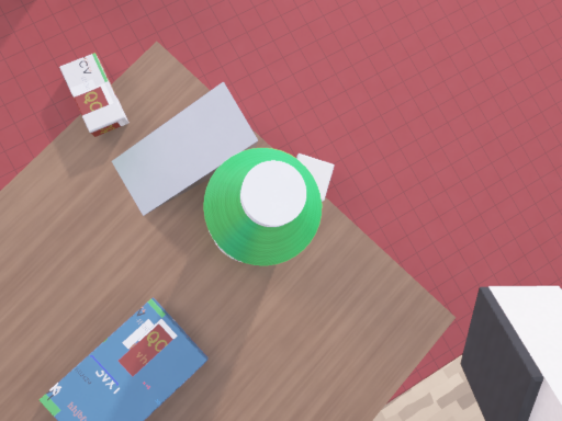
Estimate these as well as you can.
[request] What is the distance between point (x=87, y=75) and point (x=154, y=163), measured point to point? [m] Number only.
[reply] 0.089
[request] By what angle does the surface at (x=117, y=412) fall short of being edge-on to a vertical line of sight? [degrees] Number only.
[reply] 90
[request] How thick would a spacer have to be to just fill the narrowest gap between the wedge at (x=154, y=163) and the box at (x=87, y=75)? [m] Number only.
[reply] 0.021
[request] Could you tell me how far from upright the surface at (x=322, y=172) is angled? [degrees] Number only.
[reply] 90
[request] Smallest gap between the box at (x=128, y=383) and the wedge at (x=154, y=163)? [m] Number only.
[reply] 0.068
